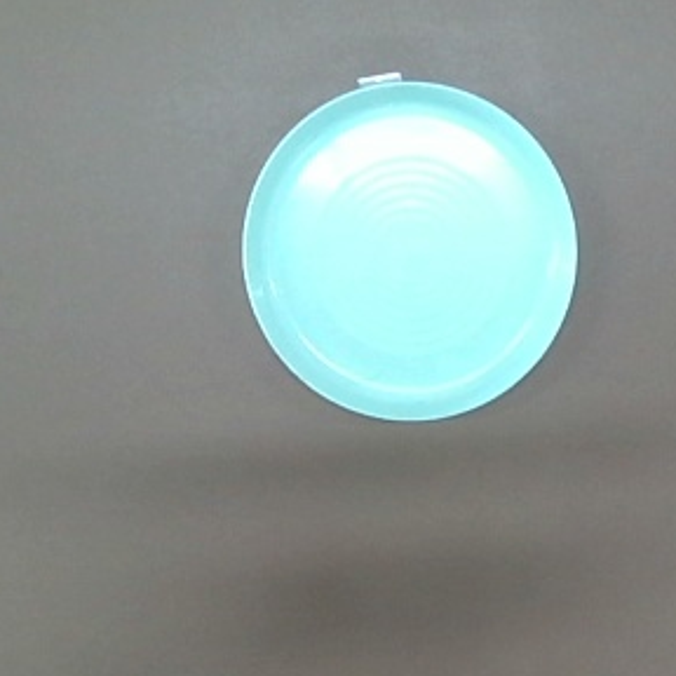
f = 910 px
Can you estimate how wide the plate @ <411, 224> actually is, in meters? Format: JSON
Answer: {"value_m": 0.185}
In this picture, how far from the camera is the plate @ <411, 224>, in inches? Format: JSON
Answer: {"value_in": 20.2}
